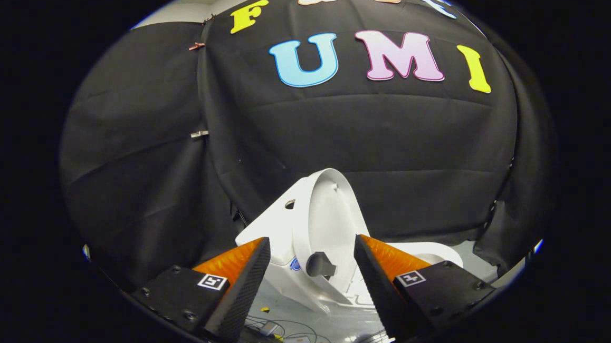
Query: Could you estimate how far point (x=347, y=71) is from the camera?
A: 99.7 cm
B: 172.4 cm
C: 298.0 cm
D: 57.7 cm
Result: D
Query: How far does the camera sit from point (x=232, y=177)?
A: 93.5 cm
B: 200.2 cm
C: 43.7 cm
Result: A
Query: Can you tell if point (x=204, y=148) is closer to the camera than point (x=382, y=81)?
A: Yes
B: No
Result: B
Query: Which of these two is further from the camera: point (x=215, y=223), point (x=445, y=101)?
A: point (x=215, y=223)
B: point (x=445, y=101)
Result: A
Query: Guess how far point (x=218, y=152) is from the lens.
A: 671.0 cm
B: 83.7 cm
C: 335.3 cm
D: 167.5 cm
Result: B
